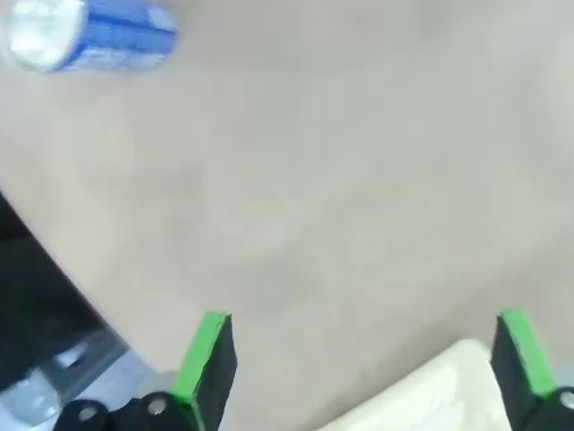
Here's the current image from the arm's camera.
Please tell me whether the spot at pixel column 110, row 376 or the spot at pixel column 483, row 238 is farther from the camera. Use a full sentence.

Comparing the spot at pixel column 483, row 238 and the spot at pixel column 110, row 376, the more distant object is the spot at pixel column 110, row 376.

Work out how far the spot at pixel column 392, row 426 is from the camera's viewpoint. No need to be exact. Use a full sentence.

Measured from the camera, the spot at pixel column 392, row 426 is 38 cm away.

Is the camera more than 200 cm away from the spot at pixel column 123, row 356?

No

How far back from the lens is the spot at pixel column 7, row 403? No need to be exact. Use a full sentence.

The spot at pixel column 7, row 403 has a depth from the camera of 110 cm.

What's the camera's distance to the spot at pixel column 25, row 7? No need to be exact. Use a full sentence.

In this image, the depth of the spot at pixel column 25, row 7 is roughly 20 cm.

Depth of the spot at pixel column 52, row 250 from the viewer? No need to be exact. Use a full sentence.

The spot at pixel column 52, row 250 lies at roughly 38 cm from the camera.

